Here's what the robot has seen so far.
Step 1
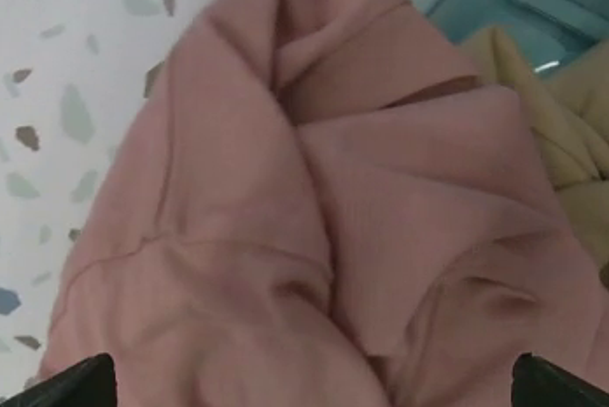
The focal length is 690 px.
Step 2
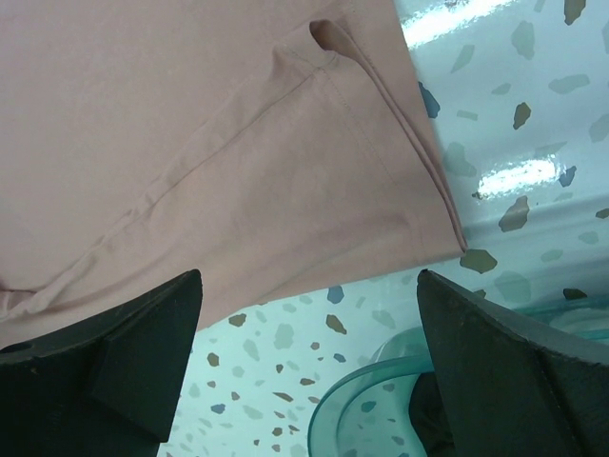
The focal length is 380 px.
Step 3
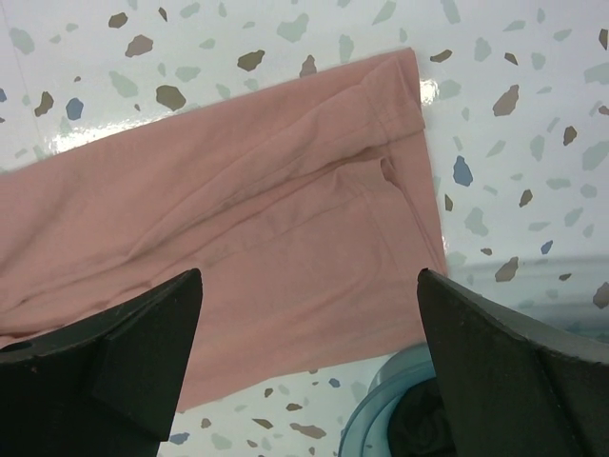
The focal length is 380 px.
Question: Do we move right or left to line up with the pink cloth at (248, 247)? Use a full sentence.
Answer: In this image, the pink cloth at (248, 247) sits on the gripper's left.

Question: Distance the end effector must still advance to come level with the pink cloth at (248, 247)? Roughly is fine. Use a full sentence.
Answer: Moving straight along its axis, the tool tip reaches the level of the pink cloth at (248, 247) after 9 cm.

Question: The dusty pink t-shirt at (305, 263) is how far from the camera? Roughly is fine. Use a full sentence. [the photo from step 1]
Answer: The distance from the camera to the dusty pink t-shirt at (305, 263) comes out to 17 cm.

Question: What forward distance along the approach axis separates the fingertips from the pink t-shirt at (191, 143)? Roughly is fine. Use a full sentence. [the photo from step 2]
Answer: The forward offset of the pink t-shirt at (191, 143) from the gripper's fingertips along the tool axis is 13 cm.

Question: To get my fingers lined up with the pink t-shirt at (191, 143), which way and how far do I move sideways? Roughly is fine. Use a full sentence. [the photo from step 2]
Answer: To line the gripper up with the pink t-shirt at (191, 143), it needs to move 8 cm left.

